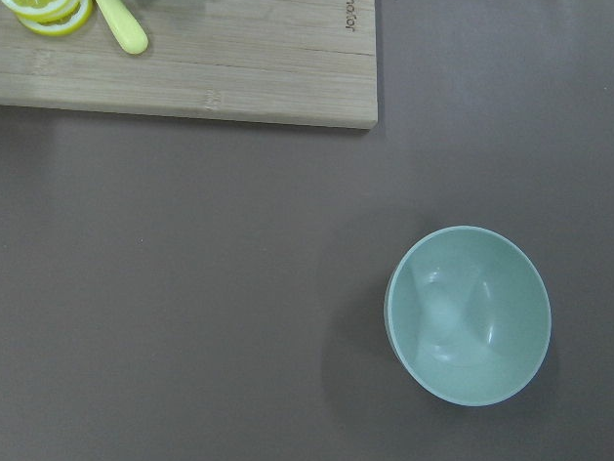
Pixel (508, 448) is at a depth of 38.8cm.
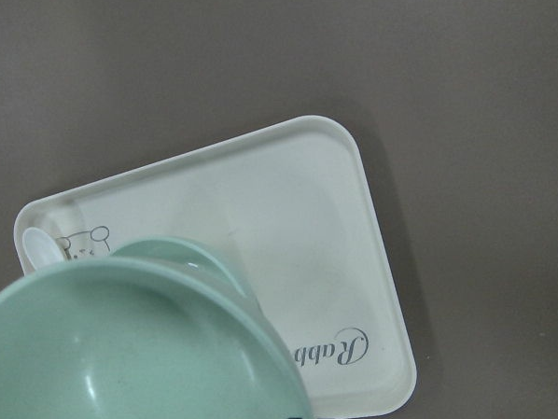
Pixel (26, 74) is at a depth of 36.3cm.
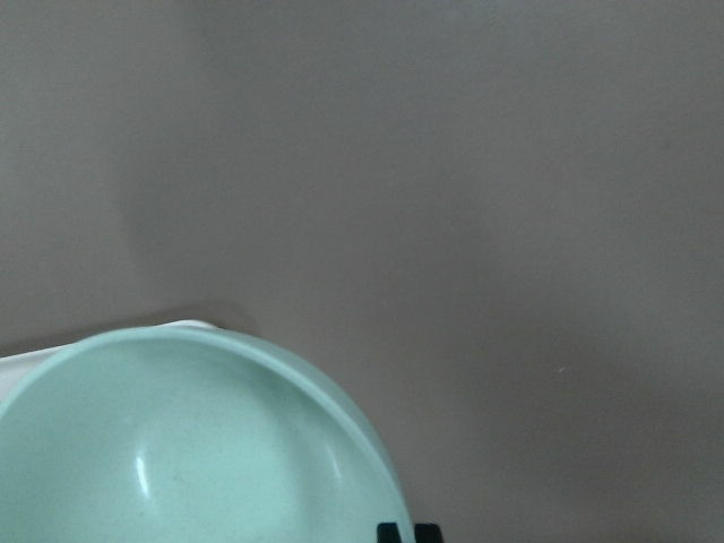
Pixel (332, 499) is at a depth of 20.2cm.
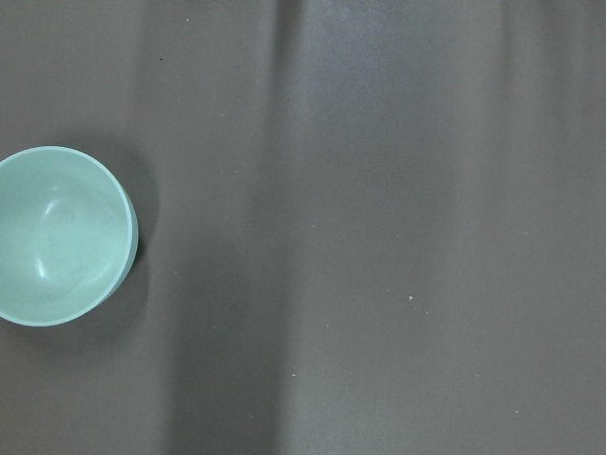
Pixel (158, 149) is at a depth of 40.3cm.
